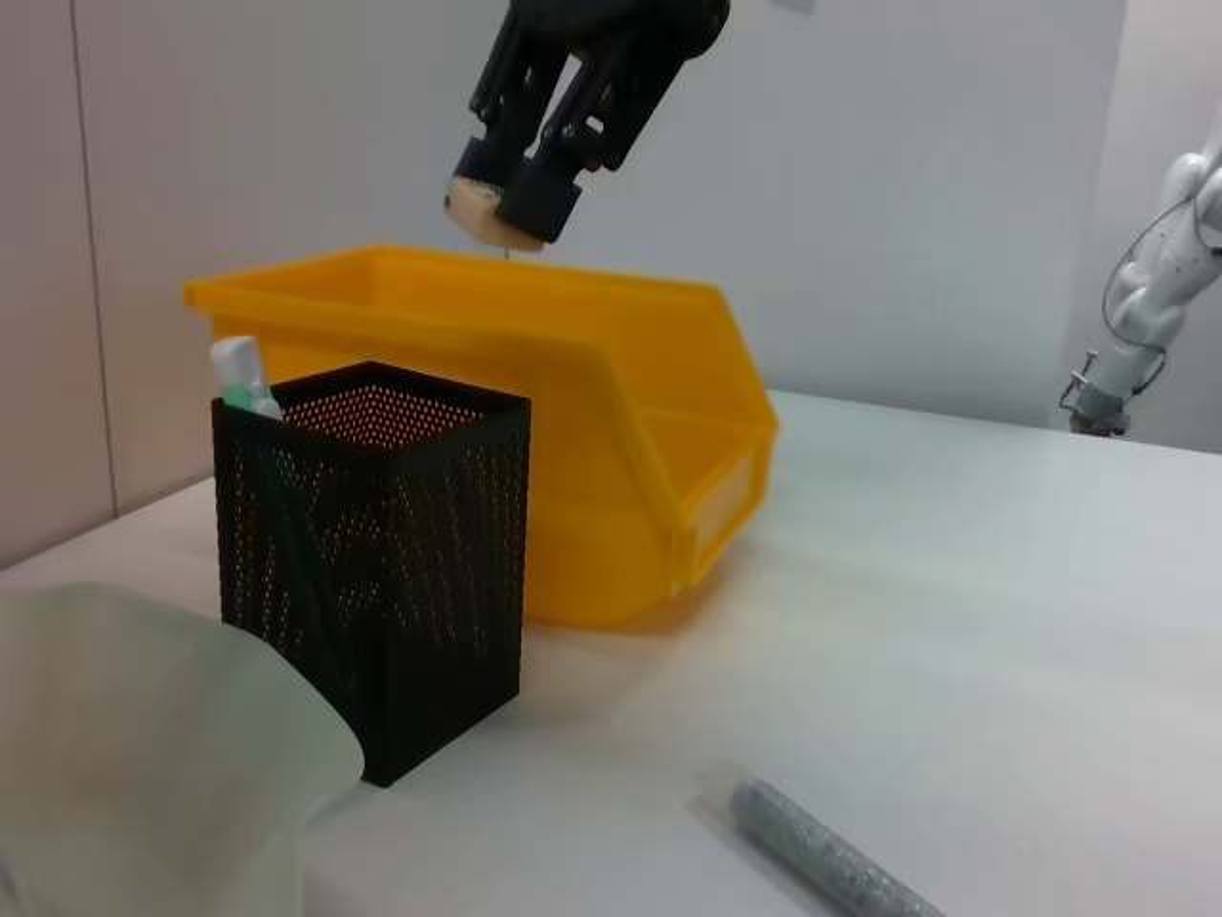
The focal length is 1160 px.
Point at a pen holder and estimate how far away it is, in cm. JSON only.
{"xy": [371, 511], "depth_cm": 32.7}
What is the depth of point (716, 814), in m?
0.35
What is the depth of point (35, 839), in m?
0.32
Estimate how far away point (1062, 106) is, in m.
0.73
